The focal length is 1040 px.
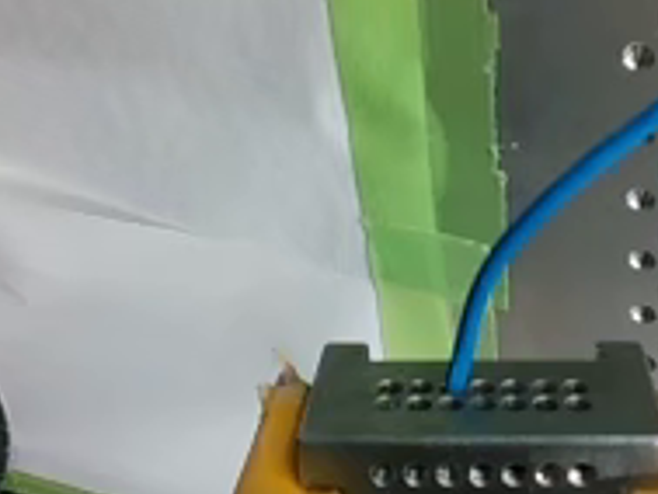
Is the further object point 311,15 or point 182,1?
point 182,1

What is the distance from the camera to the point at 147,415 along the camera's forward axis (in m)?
0.458

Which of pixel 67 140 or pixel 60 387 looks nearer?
pixel 67 140

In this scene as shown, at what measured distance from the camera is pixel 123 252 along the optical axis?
1.269 ft

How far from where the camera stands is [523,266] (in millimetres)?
286

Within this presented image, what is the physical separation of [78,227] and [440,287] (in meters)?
0.150

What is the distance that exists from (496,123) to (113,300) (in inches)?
8.03

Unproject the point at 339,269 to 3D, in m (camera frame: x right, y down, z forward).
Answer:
(0.003, 0.007, 0.327)

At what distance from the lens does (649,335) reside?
28.2cm

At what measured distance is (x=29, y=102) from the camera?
1.175ft

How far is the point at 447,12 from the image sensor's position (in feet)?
0.795

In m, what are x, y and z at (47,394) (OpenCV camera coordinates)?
(-0.126, 0.067, 0.493)

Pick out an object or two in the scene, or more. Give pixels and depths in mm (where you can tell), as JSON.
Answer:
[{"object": "blue cable", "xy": [628, 130]}, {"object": "white sheet", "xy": [71, 95], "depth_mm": 343}]

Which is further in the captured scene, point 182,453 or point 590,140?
point 182,453

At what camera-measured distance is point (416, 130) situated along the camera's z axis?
0.272 m

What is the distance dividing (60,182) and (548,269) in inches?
7.19

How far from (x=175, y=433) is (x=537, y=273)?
0.223m

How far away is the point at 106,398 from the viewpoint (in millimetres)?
467
